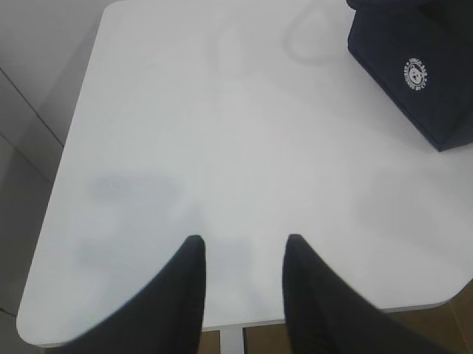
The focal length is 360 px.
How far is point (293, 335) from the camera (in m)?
0.10
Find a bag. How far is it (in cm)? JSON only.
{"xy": [412, 44], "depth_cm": 38.4}
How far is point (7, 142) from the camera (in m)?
0.77
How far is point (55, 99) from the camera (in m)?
0.80
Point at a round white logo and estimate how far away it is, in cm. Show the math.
Location: (414, 69)
Endpoints: (416, 58), (416, 90)
Apparent size = 90 - 58 = 32 px
True size ~ 3.4 cm
Distance from the camera = focal length * true size / apparent size = 360 * 3.4 / 32 = 38.2 cm
